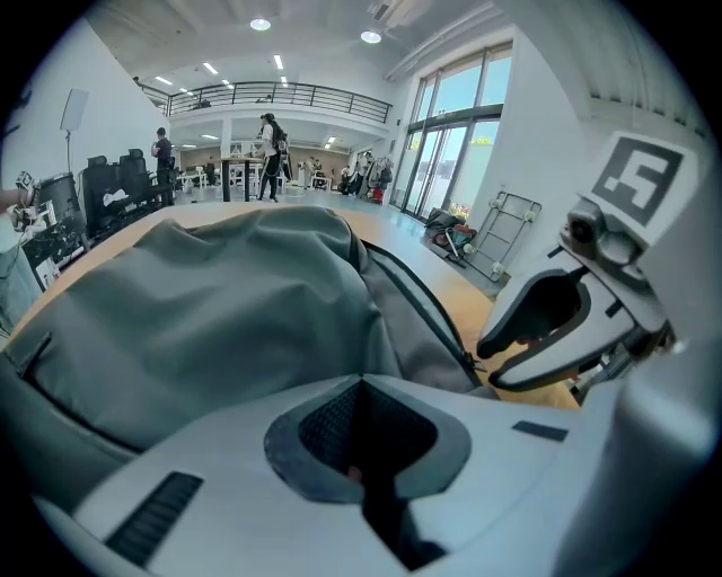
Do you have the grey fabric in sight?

yep

